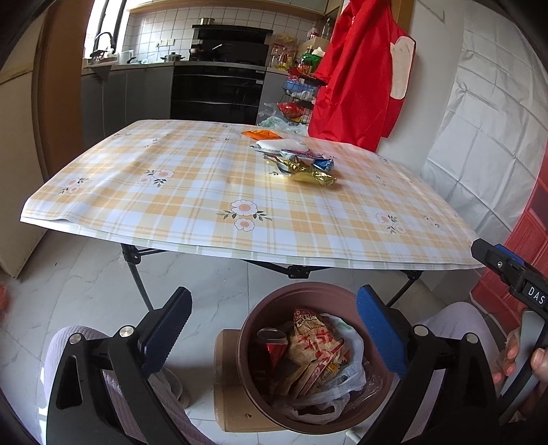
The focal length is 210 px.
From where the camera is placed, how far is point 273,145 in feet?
1.619

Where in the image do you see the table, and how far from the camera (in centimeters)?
(103,219), 22.4 centimeters

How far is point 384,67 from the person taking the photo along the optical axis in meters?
0.516

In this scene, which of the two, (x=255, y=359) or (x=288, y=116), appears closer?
(x=255, y=359)

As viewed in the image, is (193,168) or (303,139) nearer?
(193,168)

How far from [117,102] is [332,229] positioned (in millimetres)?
1880

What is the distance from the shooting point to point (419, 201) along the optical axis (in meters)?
0.509

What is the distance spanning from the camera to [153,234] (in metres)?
0.231

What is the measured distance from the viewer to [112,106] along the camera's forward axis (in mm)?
1085

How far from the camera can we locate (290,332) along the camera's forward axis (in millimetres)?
340

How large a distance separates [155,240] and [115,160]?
0.286 m

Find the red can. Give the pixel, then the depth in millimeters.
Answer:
(271, 346), 286 millimeters

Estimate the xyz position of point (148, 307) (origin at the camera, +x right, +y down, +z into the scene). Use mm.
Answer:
(-391, 253, 546)

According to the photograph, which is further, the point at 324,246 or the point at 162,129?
the point at 162,129

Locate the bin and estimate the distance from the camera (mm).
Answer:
[301, 291], 353 mm

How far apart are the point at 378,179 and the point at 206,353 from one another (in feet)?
2.419

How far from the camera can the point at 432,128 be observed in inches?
26.75

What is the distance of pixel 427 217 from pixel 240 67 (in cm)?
196.6

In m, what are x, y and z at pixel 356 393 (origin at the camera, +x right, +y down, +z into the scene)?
(0.130, 0.257, 0.231)

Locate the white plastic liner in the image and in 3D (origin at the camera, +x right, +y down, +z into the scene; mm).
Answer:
[346, 373], at (115, 227, 256)

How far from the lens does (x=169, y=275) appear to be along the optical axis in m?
0.729
